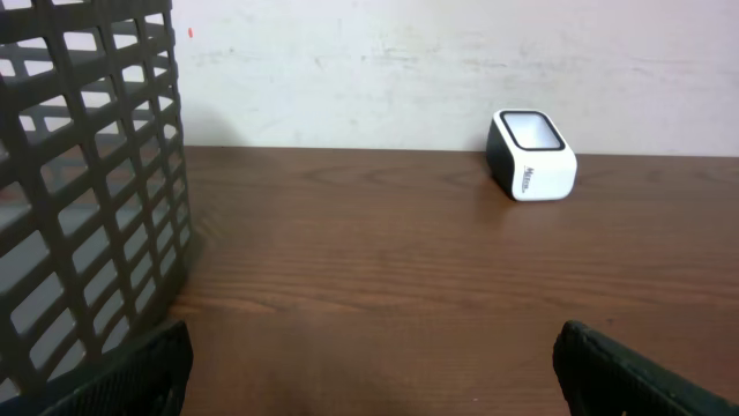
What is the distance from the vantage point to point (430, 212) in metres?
0.462

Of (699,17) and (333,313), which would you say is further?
(699,17)

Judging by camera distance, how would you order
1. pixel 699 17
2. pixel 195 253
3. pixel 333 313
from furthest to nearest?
pixel 699 17 → pixel 195 253 → pixel 333 313

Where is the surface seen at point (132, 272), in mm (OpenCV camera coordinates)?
(-150, 39, 233)

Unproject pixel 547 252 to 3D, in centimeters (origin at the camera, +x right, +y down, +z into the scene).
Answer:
(19.0, 4.7, 40.3)

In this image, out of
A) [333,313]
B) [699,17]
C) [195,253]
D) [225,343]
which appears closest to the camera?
[225,343]

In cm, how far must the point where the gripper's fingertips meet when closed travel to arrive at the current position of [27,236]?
15.2

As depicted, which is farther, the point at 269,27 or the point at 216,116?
the point at 216,116

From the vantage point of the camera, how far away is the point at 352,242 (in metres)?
0.403

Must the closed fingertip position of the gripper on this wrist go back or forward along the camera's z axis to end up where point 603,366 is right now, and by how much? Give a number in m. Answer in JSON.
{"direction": "back", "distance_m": 0.021}

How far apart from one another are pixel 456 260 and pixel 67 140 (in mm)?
323

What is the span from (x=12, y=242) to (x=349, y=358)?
20.9cm

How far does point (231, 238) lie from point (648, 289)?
1.386 feet

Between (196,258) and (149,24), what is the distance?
8.45 inches

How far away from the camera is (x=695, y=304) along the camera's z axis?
34.6cm

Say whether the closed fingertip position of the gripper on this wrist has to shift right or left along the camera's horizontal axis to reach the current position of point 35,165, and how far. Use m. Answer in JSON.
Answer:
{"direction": "left", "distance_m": 0.136}

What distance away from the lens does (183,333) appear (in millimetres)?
94

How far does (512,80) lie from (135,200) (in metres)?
0.519

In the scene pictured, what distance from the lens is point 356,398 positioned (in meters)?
0.255

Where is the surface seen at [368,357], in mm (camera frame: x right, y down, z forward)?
(-2, 112, 283)

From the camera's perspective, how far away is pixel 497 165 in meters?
0.523

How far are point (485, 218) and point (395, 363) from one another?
0.777 feet

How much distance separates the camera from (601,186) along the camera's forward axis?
546 millimetres

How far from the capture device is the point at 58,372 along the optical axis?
0.177 metres

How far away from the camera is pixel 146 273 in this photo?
25.4 cm

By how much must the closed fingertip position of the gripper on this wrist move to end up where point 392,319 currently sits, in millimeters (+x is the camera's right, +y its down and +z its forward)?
(18, 59, 219)
